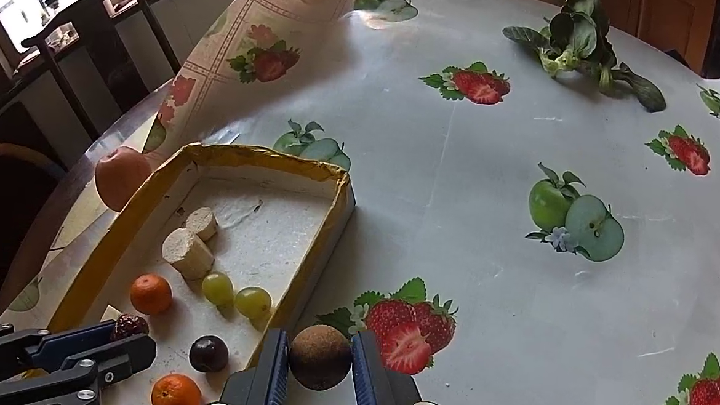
breadth of the small brown round fruit at (319, 351)	21 mm
camera-nearest of the tray and the small brown round fruit at (319, 351)	The small brown round fruit
